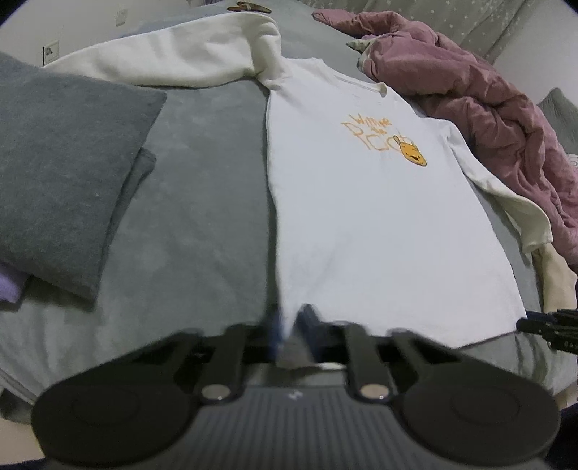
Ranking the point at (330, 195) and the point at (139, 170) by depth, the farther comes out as the point at (330, 195).
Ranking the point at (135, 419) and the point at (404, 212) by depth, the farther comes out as the point at (404, 212).
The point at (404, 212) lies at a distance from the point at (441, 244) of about 0.056 metres.
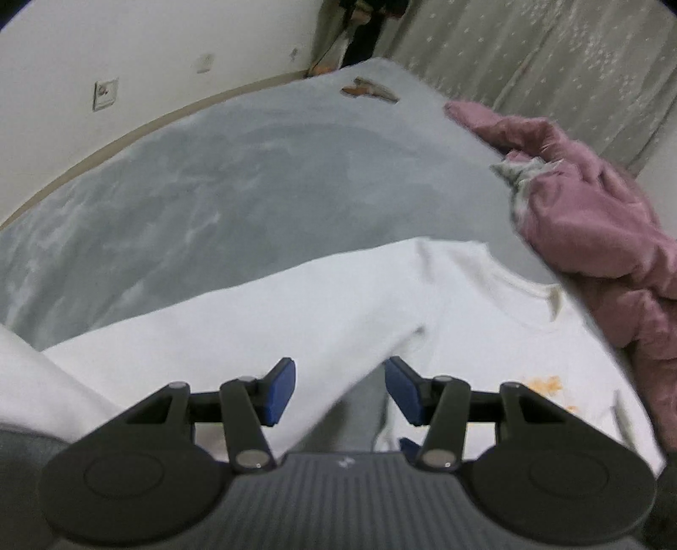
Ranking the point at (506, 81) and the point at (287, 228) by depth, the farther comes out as the point at (506, 81).
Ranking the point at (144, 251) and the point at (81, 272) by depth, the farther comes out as the point at (144, 251).
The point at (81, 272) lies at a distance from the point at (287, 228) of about 0.159 metres.
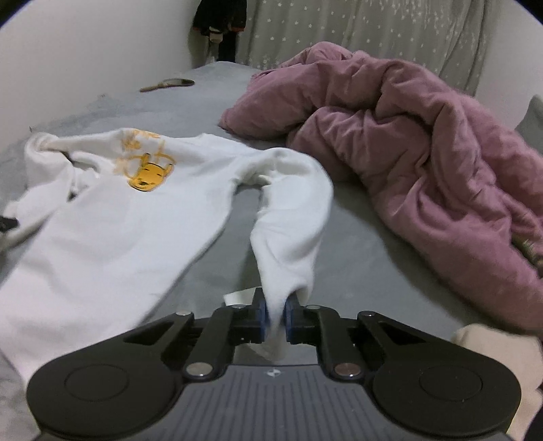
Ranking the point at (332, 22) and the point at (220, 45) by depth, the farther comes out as the point at (220, 45).
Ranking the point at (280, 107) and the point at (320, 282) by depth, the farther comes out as the point at (280, 107).
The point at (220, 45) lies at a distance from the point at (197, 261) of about 2.458 metres.
